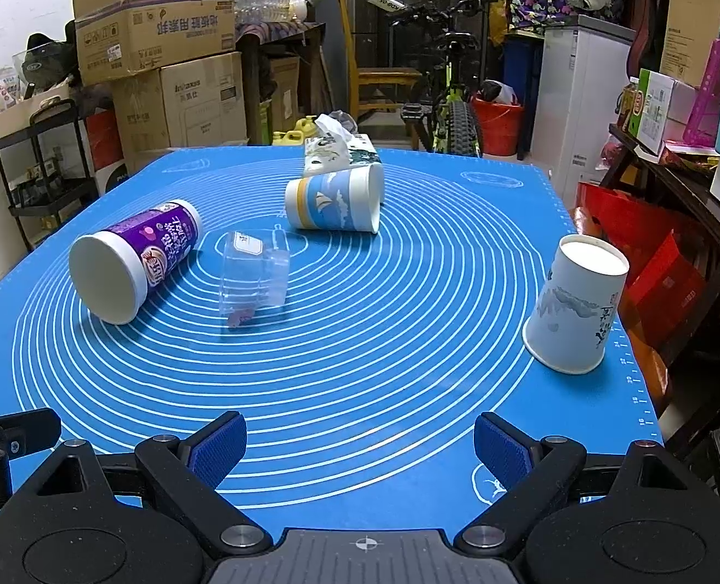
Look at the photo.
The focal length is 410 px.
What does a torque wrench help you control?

How tightly a bolt is turned.

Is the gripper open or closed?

It's open.

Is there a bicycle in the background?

Yes, there is.

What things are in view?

Several paper cups, a clear plastic cup and tissues on a blue mat, with cardboard boxes, a bicycle, a red bucket and a wooden chair behind.

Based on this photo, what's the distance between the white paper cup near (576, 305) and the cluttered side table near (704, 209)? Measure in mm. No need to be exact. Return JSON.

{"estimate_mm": 609}

